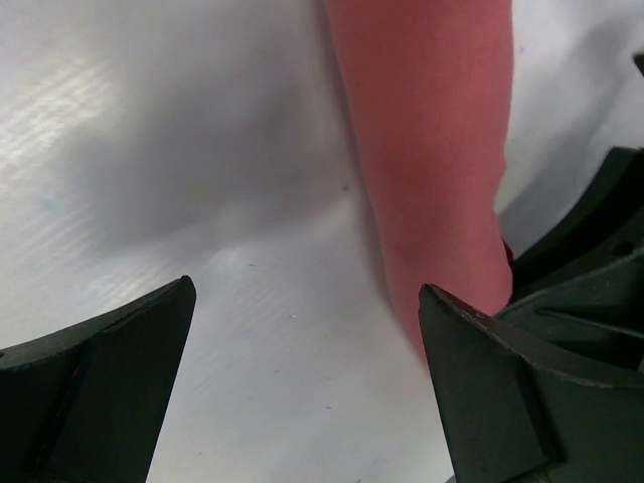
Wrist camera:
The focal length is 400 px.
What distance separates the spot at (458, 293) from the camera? ~19.3cm
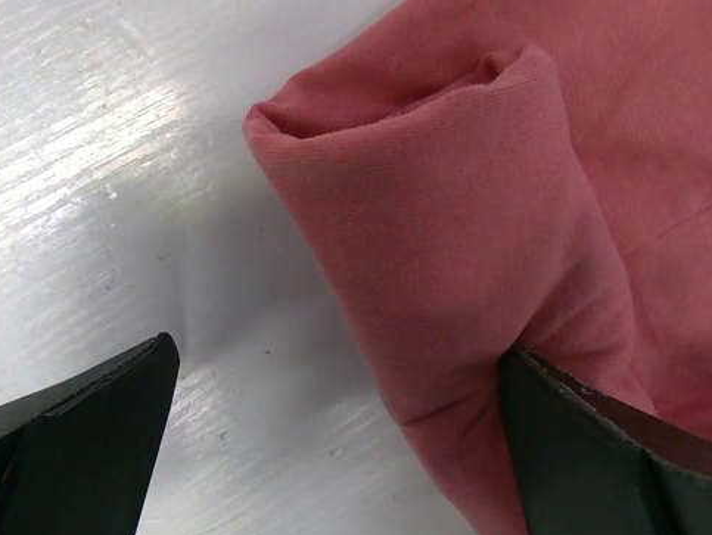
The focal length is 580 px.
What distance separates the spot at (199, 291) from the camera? ~15.7cm
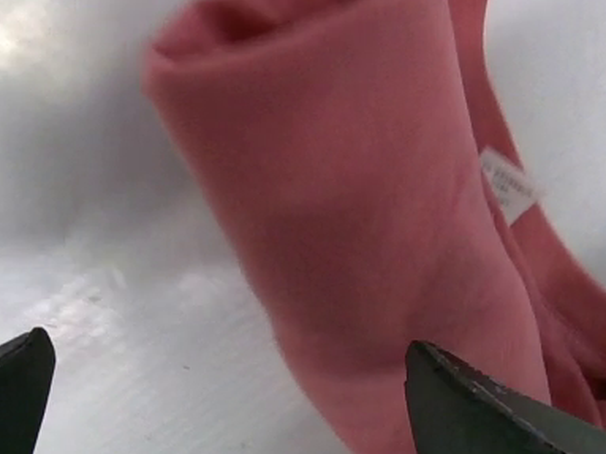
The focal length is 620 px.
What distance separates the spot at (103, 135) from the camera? ~17.2cm
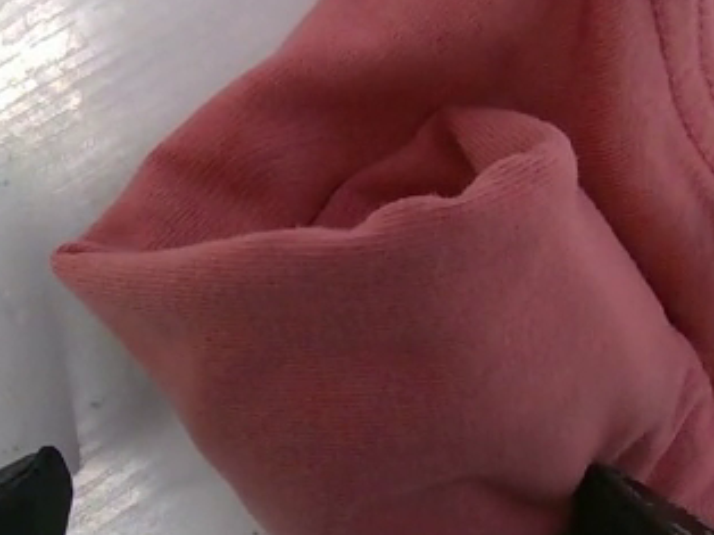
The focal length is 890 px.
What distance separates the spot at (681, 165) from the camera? ~14.4cm
